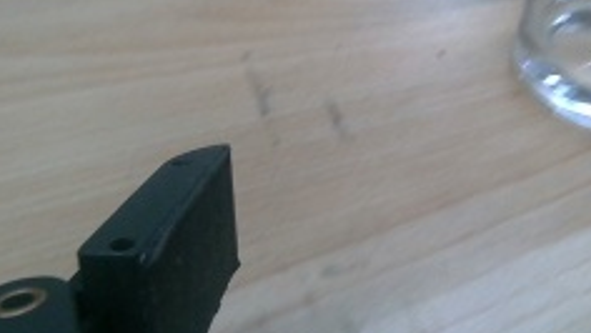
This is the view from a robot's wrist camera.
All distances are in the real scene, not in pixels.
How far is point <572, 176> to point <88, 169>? 14.4 cm.
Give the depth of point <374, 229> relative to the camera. 15.0 cm.
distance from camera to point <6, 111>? 17.8 cm.
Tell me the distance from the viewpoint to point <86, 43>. 19.5 cm.
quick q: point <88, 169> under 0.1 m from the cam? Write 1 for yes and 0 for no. 0
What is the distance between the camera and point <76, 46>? 19.5 cm.
